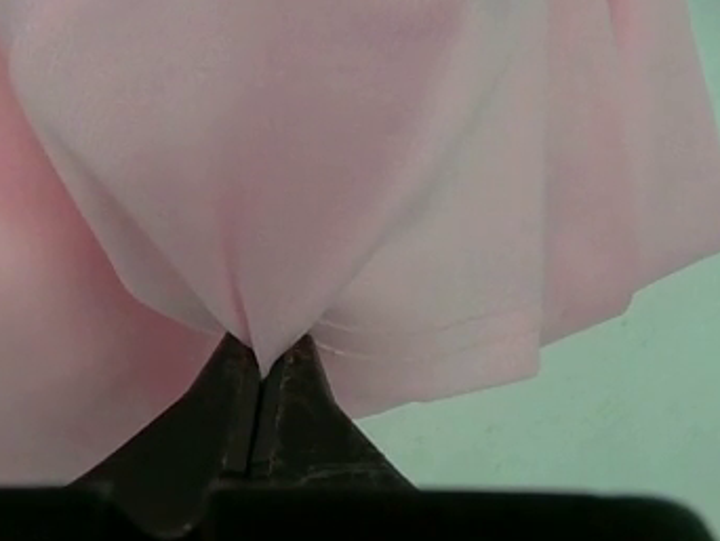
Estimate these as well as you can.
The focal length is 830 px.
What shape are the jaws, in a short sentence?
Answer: They taper from a wide base to narrow tips, making a roughly triangular outline together.
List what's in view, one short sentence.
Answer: A black two-jaw gripper, a piece of pink fabric with a stitched hem, and a pale green surface behind it.
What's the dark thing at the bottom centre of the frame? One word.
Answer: Gripper
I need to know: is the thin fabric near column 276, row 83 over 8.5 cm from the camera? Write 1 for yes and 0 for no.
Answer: 1
